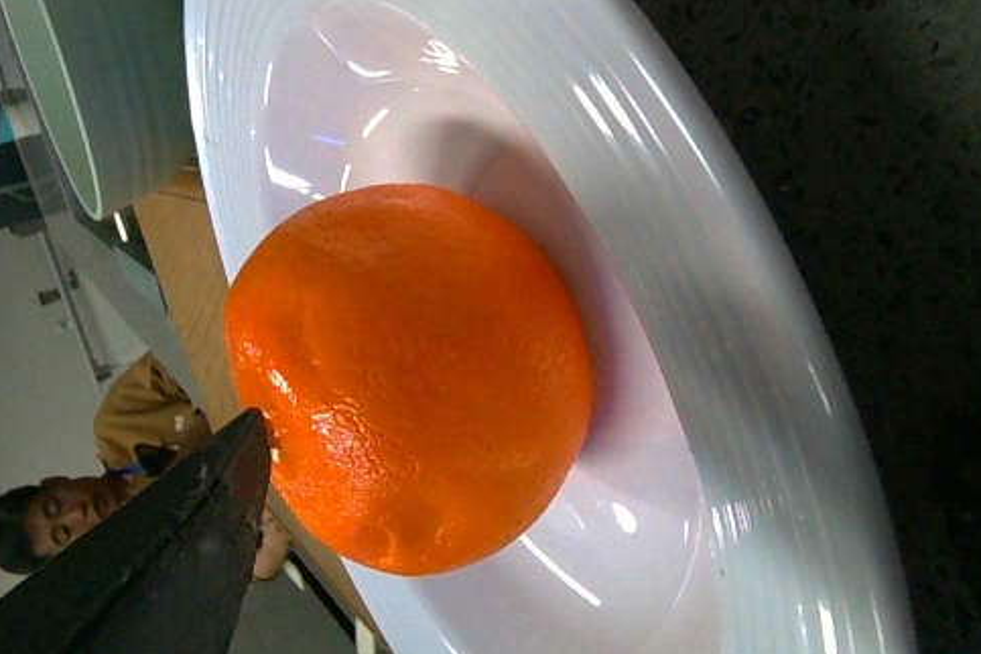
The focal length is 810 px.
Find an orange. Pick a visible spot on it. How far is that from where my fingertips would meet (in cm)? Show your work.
Where the fingertips would meet: at (580, 431), depth ≈ 10.0 cm
Orange: at (409, 350), depth ≈ 12.6 cm
Ahead = object depth − fingertip depth = 12.6 − 10.0 = 2.6 cm
Right of the fingertips ≈ -2.5 cm
Down from the fingertips ≈ -0.7 cm
Distance = √(ahead² + right² + down²) = √(2.6² + (-2.5)² + (-0.7)²) = 3.7 cm
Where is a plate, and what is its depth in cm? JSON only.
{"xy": [766, 620], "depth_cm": 9.1}
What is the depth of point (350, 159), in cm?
19.1
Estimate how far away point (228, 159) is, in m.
0.213
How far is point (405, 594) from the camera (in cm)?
21.6
